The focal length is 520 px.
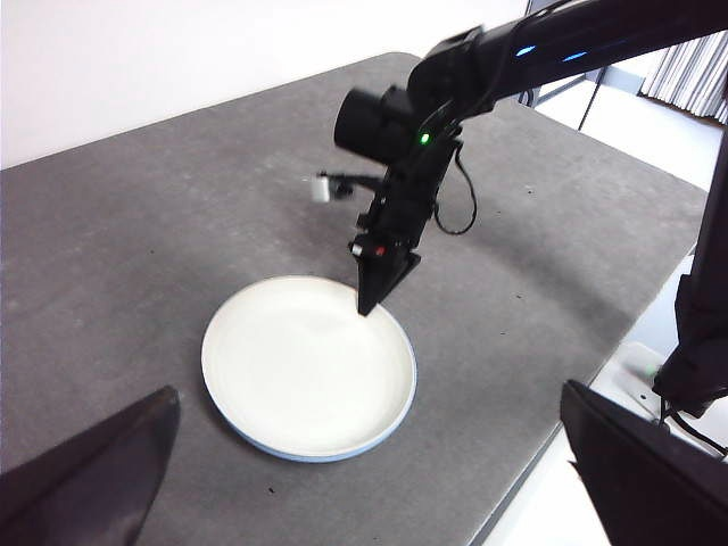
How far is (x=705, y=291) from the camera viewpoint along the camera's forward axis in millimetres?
494

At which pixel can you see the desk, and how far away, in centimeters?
[137, 226], 69.5 centimeters

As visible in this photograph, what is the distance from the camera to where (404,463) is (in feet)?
1.63

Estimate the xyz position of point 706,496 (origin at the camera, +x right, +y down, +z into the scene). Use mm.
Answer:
(49, 32, 75)

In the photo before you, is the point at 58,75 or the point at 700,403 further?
the point at 58,75

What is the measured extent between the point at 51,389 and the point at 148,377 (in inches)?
3.48

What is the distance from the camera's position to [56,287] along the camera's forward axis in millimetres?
603

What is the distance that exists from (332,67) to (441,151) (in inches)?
30.14

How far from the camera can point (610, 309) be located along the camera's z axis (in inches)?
27.14

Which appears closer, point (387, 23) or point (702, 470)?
point (702, 470)

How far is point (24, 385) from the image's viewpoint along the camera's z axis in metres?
0.51

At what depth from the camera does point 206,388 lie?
1.731 feet

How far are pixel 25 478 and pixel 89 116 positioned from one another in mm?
862

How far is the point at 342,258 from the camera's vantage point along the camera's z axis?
700mm

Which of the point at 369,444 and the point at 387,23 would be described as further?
the point at 387,23

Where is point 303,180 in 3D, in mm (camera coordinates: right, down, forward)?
(-110, -149, 821)

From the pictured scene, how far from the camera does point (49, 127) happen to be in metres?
0.77

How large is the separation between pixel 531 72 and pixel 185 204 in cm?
51.3
